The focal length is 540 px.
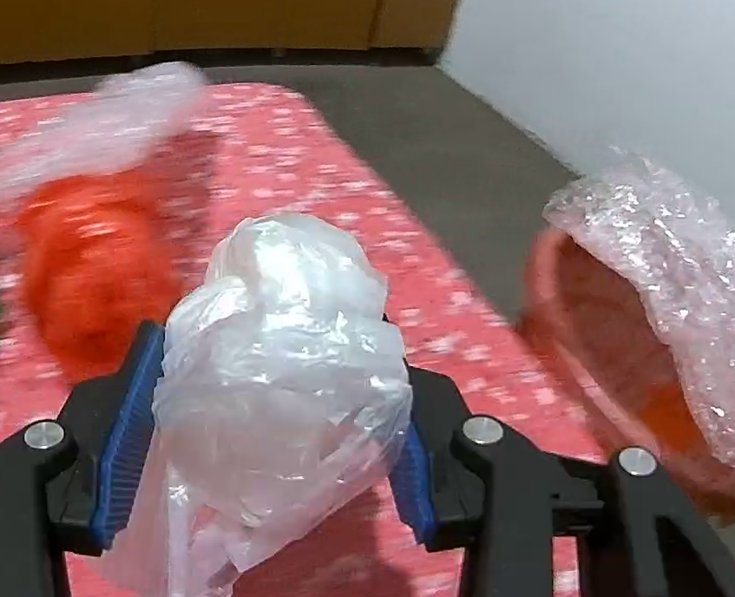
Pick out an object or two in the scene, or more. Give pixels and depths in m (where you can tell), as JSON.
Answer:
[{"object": "bin", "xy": [580, 292], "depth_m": 0.460}, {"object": "crumpled white plastic bag", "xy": [285, 396], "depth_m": 0.093}, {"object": "bubble wrap", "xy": [676, 275]}, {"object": "clear plastic bag", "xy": [112, 127]}]

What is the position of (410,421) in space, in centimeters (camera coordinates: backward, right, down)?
(-9.4, 0.8, 2.2)

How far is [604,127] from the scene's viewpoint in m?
1.484

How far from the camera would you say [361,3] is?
1.636 metres

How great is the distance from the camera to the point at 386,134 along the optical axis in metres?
1.502

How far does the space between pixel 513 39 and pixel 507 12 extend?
9.9 cm

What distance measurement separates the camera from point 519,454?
0.080 m

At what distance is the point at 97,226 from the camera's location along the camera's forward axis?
0.601 feet

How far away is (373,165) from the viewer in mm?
1364

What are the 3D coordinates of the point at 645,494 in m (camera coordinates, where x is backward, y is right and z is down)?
(-0.069, 0.043, 0.031)

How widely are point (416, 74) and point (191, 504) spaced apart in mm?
2022

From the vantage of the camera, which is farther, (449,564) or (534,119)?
(534,119)

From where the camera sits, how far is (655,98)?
4.278 feet

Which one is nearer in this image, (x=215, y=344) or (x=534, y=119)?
(x=215, y=344)

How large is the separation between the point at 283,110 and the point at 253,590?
36.1 cm

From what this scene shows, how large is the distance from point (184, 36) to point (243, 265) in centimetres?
161.3

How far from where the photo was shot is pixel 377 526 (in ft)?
0.656

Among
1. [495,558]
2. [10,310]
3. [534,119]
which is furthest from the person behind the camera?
[534,119]
